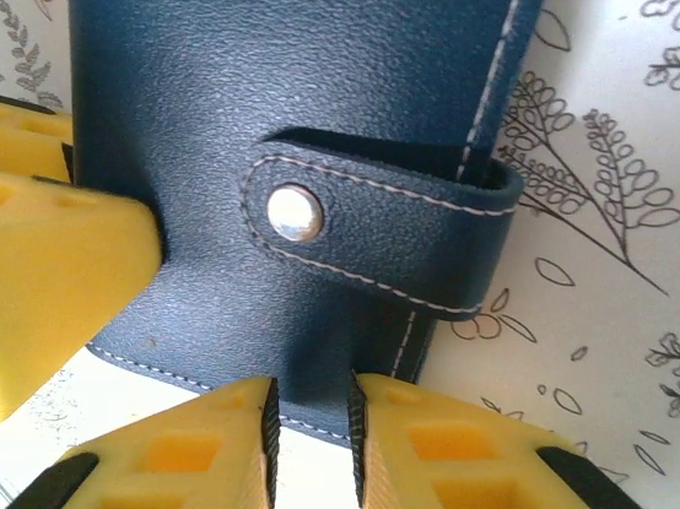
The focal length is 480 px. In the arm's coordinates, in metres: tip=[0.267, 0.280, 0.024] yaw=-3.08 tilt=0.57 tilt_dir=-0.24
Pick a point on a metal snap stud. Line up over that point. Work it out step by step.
Metal snap stud: pixel (295, 211)
Going straight down, the gripper lands at: (316, 394)
Gap right in the image: about 0.003 m
Gap up in the image: about 0.040 m
Image right, in the arm's axes = (cos(yaw), sin(yaw)) = (cos(-3.08), sin(-3.08)) = (-0.998, -0.062)
Image up, in the arm's axes = (-sin(yaw), cos(yaw)) = (0.062, -0.998)
Move = gap right * image right + gap up * image up = 0.003 * (-0.998, -0.062) + 0.040 * (0.062, -0.998) = (-0.001, -0.040) m
New position = tip + move = (0.267, 0.280) + (-0.001, -0.040) = (0.266, 0.240) m
Distance to move = sqrt((-0.001)^2 + (-0.040)^2) = 0.040 m
Lined up already (within 0.02 m)? 0.040 >= 0.02, so no
